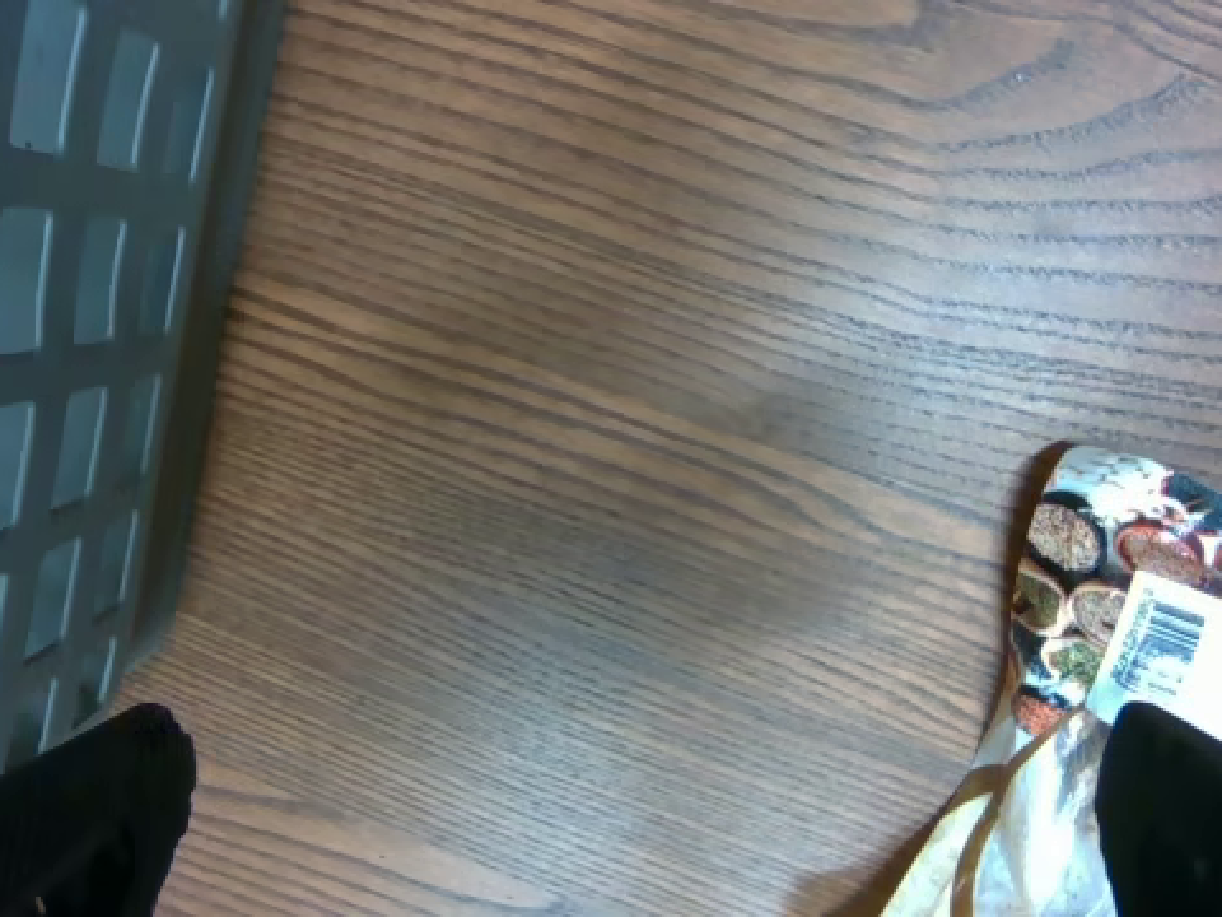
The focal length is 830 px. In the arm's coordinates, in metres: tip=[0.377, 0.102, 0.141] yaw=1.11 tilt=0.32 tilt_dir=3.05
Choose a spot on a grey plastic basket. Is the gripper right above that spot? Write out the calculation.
Grey plastic basket: at (31, 164)
Where the gripper would land: (688, 500)
Gap right in the image ≈ -0.109 m
Gap up in the image ≈ 0.076 m
Image right, in the arm's axes = (cos(yaw), sin(yaw)) = (cos(1.11), sin(1.11)) = (0.445, 0.896)
Image up, in the arm's axes = (-sin(yaw), cos(yaw)) = (-0.896, 0.445)
Move = gap right × image right + gap up × image up = -0.109 × (0.445, 0.896) + 0.076 × (-0.896, 0.445) = (-0.117, -0.064) m
Target = tip + move = (0.377, 0.102) + (-0.117, -0.064) = (0.260, 0.038) m
Length of the move = √((-0.117)² + (-0.064)²) = 0.133 m
Lined up (within 0.02 m)? 0.133 ≥ 0.02, so no
